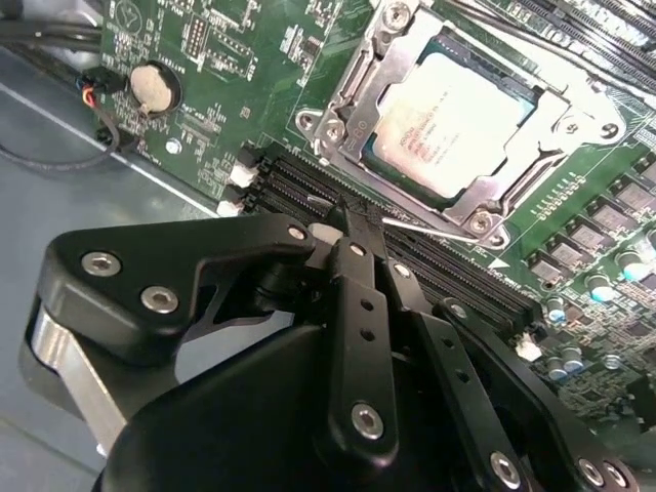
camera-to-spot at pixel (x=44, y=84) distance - 21 centimeters
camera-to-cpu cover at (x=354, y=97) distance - 15 centimeters
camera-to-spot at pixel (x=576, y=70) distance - 13 centimeters
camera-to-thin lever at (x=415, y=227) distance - 18 centimeters
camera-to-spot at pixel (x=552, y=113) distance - 13 centimeters
